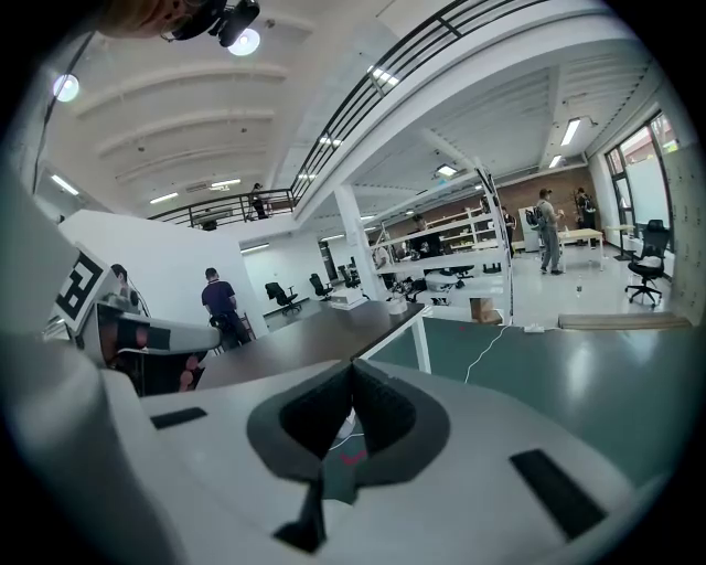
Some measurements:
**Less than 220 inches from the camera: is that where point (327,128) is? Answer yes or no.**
yes

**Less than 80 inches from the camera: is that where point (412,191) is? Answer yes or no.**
no

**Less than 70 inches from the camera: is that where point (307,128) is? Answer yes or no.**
no

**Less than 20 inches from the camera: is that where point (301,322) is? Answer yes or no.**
no

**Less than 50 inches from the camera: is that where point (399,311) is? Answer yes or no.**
yes

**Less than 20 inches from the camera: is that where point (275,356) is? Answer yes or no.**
no

